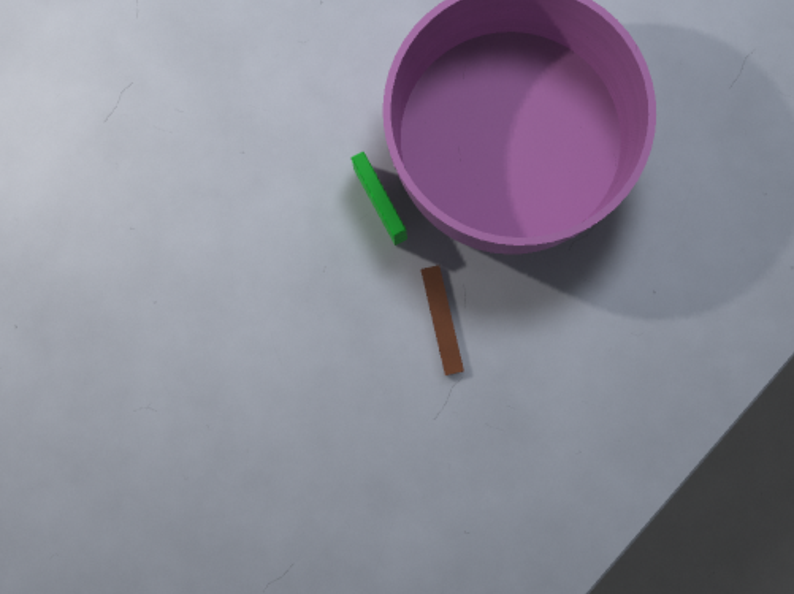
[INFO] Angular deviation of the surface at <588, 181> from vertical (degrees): 90
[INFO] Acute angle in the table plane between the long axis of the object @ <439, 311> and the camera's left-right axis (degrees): 77
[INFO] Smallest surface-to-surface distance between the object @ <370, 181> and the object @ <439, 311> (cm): 2
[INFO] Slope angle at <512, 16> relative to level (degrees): 85
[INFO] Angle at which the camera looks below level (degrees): 83
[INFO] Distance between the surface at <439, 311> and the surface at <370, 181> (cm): 10
